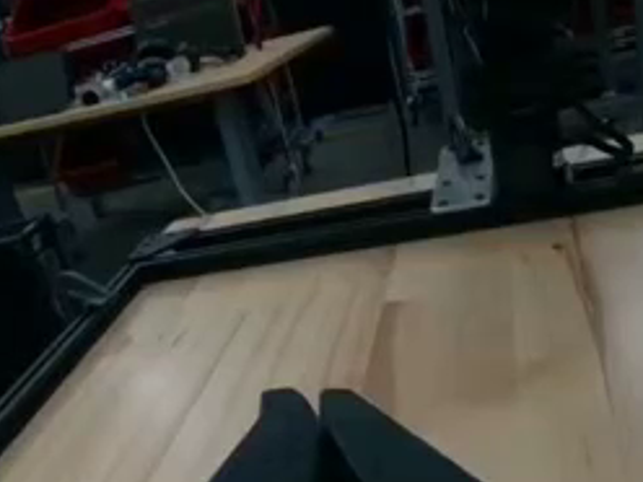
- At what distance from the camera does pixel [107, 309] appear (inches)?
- In camera coordinates, pixel [107, 309] has a depth of 28.8 in.
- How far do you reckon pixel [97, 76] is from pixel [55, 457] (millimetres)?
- The 3D distance between pixel [97, 76] and pixel [55, 457] comes to 2534 mm.
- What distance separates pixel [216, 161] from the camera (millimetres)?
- Pixel [216, 161] is at a depth of 3245 mm.
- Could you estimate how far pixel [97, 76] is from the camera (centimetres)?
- Along the camera's viewing axis, pixel [97, 76] is 288.5 cm out.
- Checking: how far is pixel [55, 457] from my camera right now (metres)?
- Pixel [55, 457] is at a depth of 0.531 m.
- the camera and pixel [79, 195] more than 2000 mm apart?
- yes
